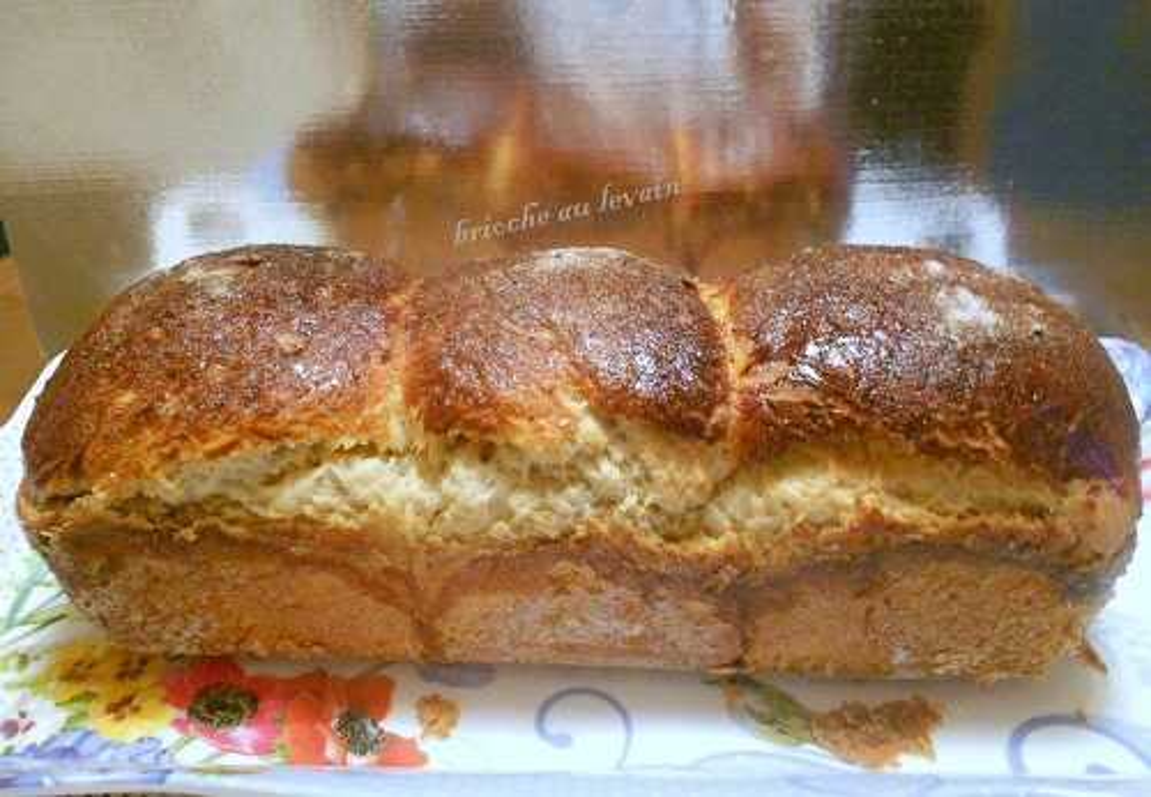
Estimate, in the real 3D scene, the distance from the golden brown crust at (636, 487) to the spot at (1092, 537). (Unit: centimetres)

10.6cm.

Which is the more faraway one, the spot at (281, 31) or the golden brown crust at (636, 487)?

The spot at (281, 31).

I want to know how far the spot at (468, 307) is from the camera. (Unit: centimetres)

36.1cm.

